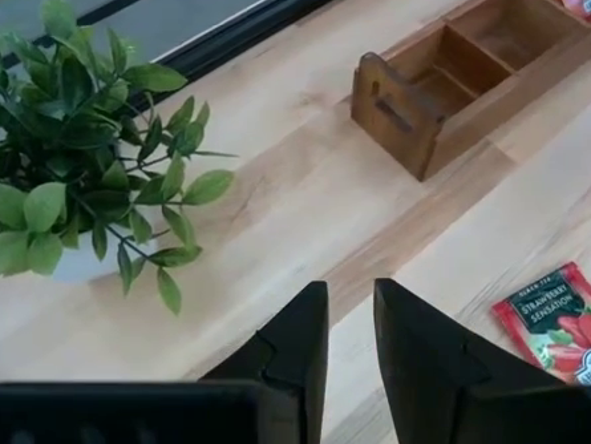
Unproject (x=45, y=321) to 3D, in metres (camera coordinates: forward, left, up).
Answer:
(0.274, 0.156, -0.062)

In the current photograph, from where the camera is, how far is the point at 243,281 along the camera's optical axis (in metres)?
0.279

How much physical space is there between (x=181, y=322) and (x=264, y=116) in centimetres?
16.8

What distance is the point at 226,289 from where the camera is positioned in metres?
0.277

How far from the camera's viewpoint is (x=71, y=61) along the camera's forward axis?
0.189m

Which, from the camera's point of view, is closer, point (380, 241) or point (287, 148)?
point (380, 241)

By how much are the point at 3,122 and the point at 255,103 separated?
0.188m

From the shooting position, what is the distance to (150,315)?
0.272 meters

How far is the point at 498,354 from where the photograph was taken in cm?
6.6

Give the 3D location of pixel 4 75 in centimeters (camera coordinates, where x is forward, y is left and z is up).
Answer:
(18.4, 12.1, 6.1)

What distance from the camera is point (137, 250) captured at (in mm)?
212

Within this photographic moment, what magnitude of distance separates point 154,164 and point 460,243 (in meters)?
0.196

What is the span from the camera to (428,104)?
253 mm

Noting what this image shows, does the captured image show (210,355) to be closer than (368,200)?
Yes

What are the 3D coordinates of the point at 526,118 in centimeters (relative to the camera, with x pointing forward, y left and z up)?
(32.3, -17.8, 7.9)

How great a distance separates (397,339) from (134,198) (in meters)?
0.163

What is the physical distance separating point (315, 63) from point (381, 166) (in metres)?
0.115

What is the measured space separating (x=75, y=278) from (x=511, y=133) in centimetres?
30.8

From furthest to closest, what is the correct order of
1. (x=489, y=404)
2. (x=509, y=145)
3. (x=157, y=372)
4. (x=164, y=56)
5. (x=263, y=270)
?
(x=164, y=56) → (x=509, y=145) → (x=263, y=270) → (x=157, y=372) → (x=489, y=404)

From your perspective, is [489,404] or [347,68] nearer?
[489,404]

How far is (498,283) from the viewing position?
0.875 ft

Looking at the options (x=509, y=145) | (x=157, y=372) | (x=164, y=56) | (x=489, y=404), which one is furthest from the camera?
(x=164, y=56)

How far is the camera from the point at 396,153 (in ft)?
1.014
